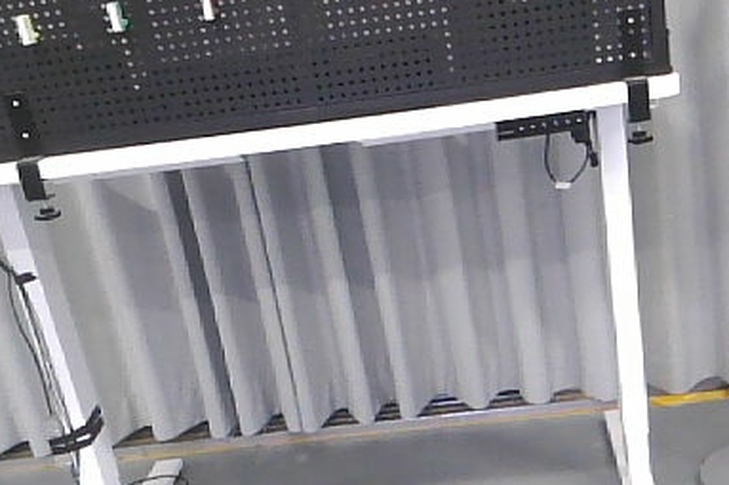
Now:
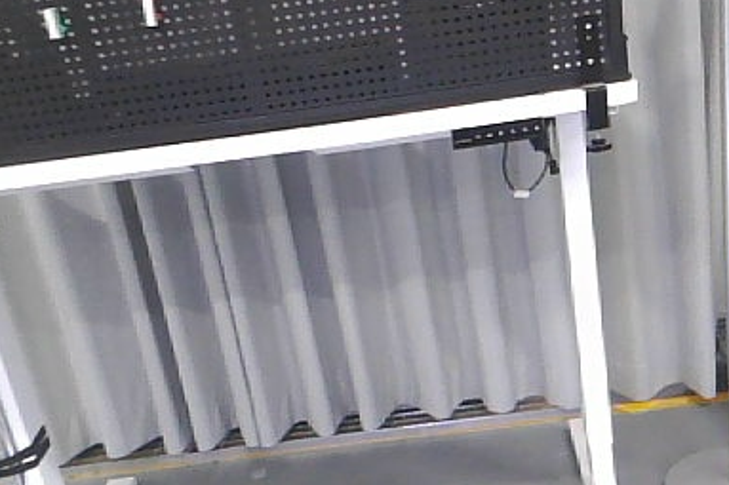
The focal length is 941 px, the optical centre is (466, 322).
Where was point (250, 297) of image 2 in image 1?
[294, 286]
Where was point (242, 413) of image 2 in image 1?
[285, 399]
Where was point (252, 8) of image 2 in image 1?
[304, 2]
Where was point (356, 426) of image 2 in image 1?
[395, 414]
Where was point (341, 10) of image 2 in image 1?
[390, 4]
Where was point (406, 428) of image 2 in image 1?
[444, 417]
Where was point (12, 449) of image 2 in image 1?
[68, 428]
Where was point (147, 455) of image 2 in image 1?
[193, 438]
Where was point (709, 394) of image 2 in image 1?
out of view
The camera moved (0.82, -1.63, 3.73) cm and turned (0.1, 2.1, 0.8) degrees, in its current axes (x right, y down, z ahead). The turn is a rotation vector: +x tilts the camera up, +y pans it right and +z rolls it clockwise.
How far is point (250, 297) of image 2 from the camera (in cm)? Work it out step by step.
Same point in image 1: (294, 286)
Lens distortion: small
Without the rotation = (294, 286) rotated by (-0.1, -2.1, -0.8) degrees = (258, 290)
Shift in x = 258 - 250 = 8 px, too small to triangulate
Depth by eye ~ 208.7 cm
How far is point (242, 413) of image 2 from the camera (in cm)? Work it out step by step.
Same point in image 1: (285, 399)
Lens distortion: small
Without the rotation = (285, 399) rotated by (-0.1, -2.1, -0.8) degrees = (250, 404)
Shift in y = 404 - 413 = -9 px, too small to triangulate
Depth by eye ~ 216.6 cm
